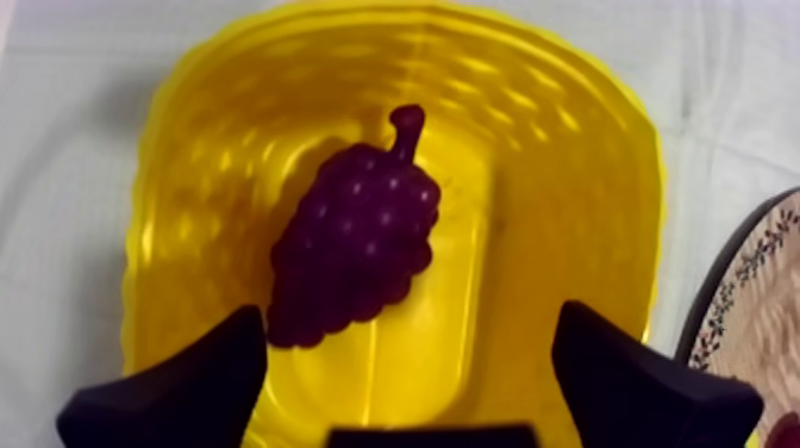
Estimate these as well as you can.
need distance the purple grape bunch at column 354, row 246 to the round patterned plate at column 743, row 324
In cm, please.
It comes to 28.4 centimetres.
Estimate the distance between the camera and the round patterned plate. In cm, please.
Depth: 26.1 centimetres.
